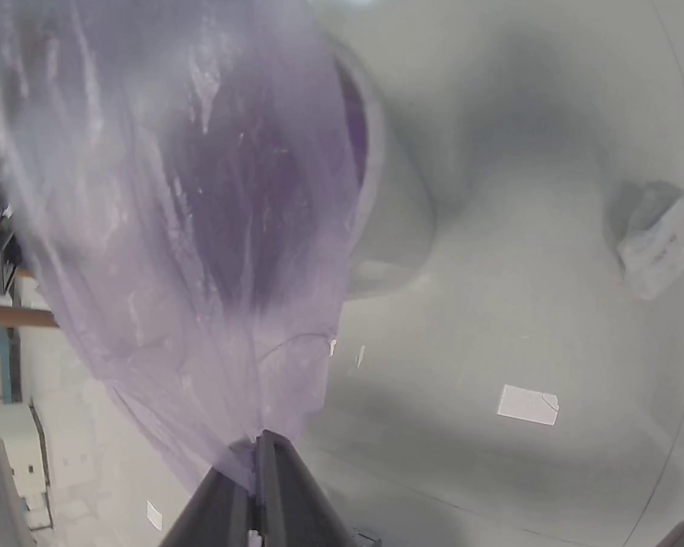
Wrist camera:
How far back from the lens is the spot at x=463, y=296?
Around 344 millimetres

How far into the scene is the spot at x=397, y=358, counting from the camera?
Around 369 millimetres

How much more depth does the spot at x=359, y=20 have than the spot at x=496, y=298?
Around 87 millimetres

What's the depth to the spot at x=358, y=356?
Around 393 millimetres

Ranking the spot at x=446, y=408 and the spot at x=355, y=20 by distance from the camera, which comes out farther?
The spot at x=355, y=20

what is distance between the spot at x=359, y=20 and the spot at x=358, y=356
Around 496 millimetres

